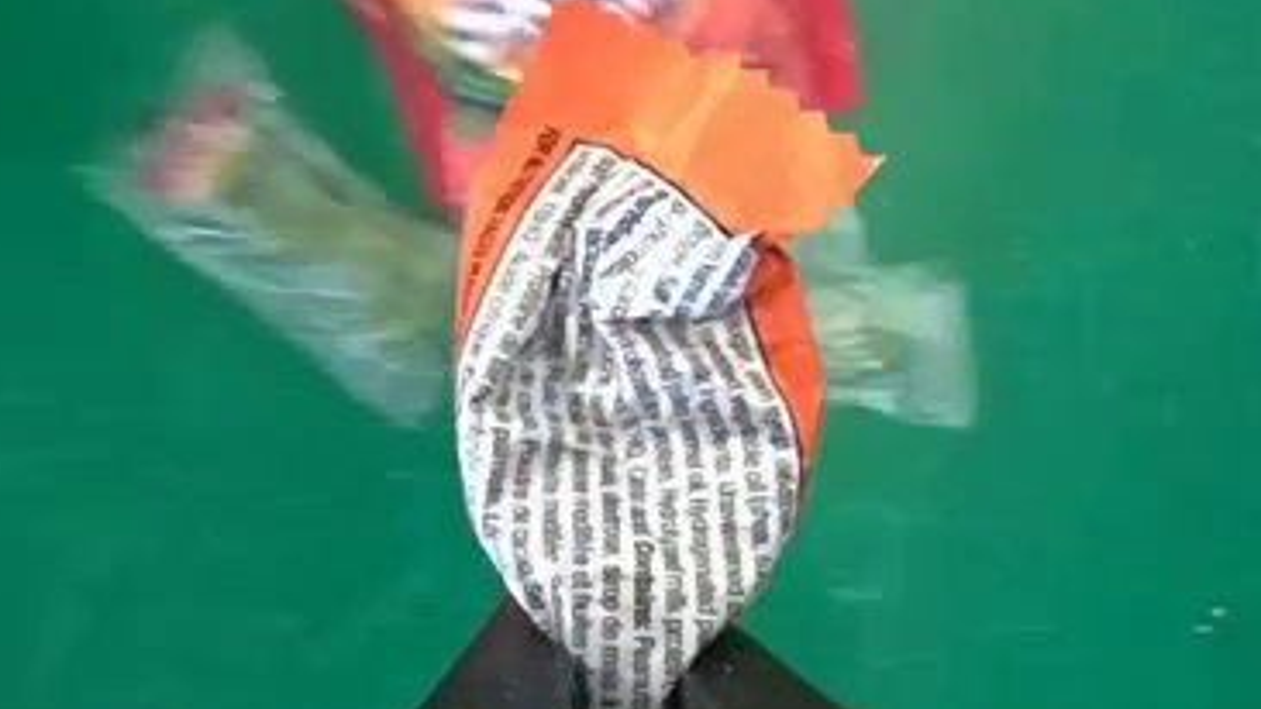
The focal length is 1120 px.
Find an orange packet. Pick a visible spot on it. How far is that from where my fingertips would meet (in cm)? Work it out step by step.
Where the fingertips would meet: at (609, 647), depth ≈ 11.0 cm
Orange packet: at (659, 166), depth ≈ 9.1 cm
Forward = object depth - fingertip depth = 9.1 - 11.0 = -1.9 cm
Right of the fingertips ≈ 0.2 cm
Down from the fingertips ≈ -4.2 cm
Distance = √(forward² + right² + down²) = √((-1.9)² + 0.2² + (-4.2)²) = 4.6 cm
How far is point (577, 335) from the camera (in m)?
0.092
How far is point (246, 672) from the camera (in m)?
0.228
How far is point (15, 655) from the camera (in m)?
0.228
